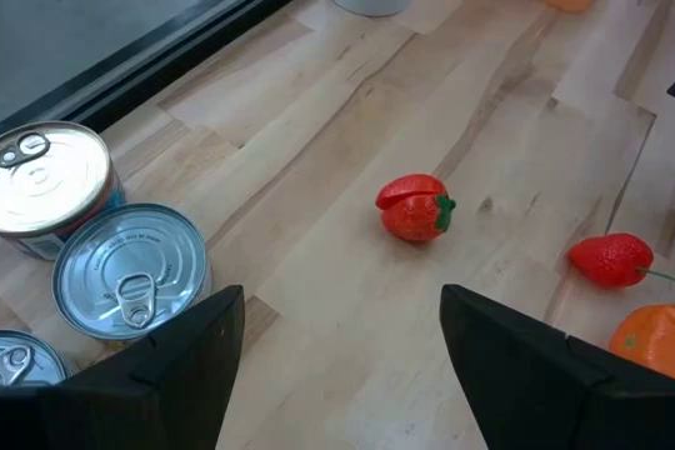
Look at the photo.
If the image were spun half a turn in its own plane, would the strawberry at x=609, y=256 lie to the right or left of the small red tomato-like fruit at x=420, y=183?
Answer:
Left.
Suppose two grippers wait at opposite side edges of the image. Which one, right or left, has the shorter reach to the strawberry at x=609, y=256?
Answer:
Right.
If y counts upward from the bottom of the image, does max(y of the strawberry at x=609, y=256, y of the small red tomato-like fruit at x=420, y=183) equal the y of the strawberry at x=609, y=256?
Answer:
No.
